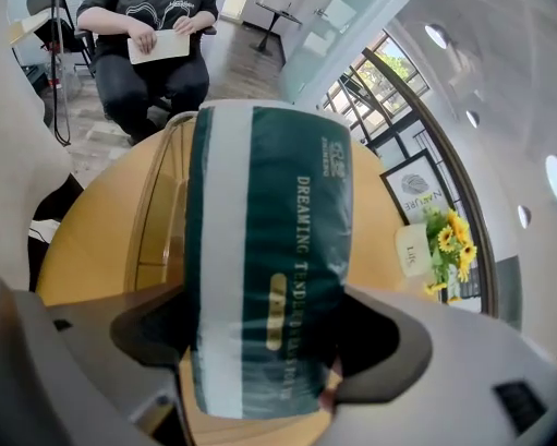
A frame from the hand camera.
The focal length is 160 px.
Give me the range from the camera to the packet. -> 5.9 cm
